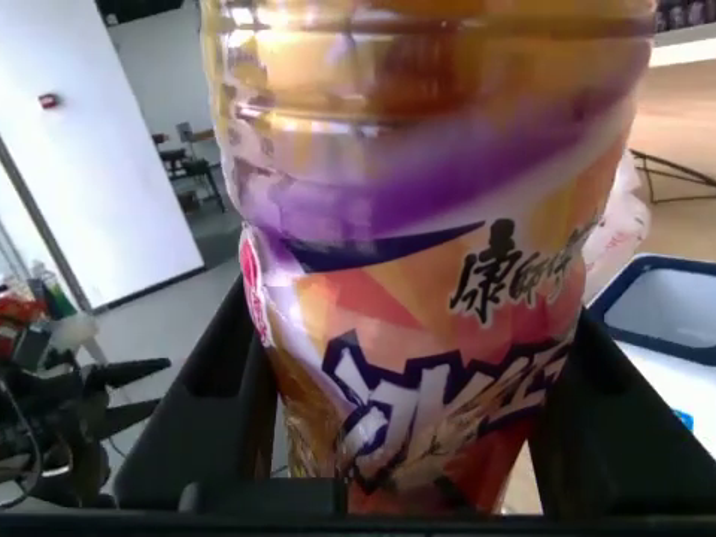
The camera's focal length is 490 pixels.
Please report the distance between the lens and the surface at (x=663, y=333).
Approximately 27.0cm.

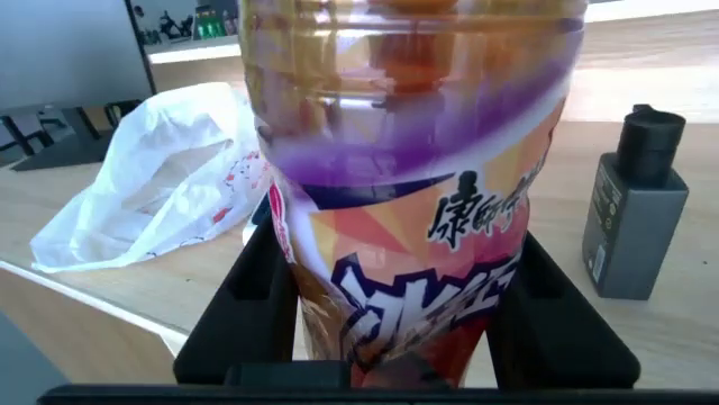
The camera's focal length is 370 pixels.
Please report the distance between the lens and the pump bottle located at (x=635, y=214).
Approximately 24.9cm.

